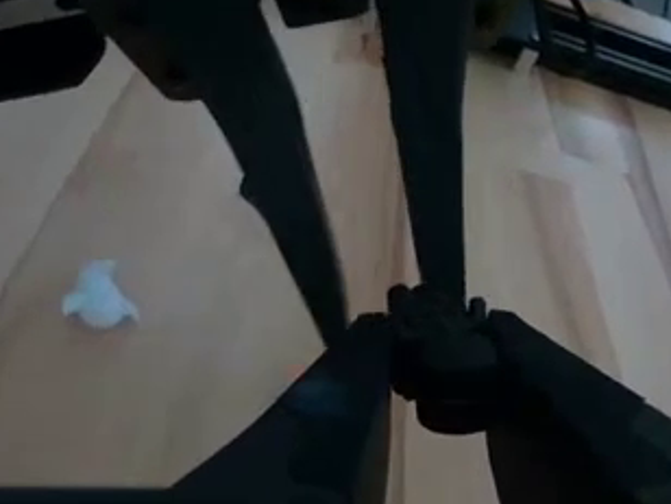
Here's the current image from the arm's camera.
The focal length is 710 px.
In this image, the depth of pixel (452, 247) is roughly 12.2 cm.
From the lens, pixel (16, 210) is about 25.6 cm away.
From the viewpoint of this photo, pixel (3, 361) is 21.4 cm away.
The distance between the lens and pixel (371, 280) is 28.3 cm.
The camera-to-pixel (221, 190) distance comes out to 29.4 cm.
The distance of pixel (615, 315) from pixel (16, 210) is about 24.9 cm.
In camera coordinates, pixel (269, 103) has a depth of 12.6 cm.
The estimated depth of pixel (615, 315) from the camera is 31.2 cm.
